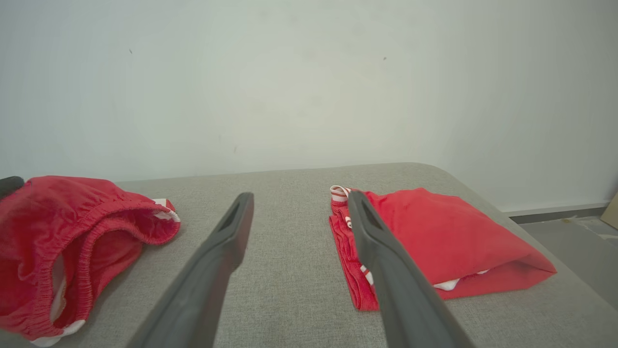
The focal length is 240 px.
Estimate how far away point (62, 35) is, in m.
0.481
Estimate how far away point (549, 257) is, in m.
0.286
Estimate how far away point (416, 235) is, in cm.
26.3
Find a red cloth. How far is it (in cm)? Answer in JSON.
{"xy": [76, 223], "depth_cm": 21.9}
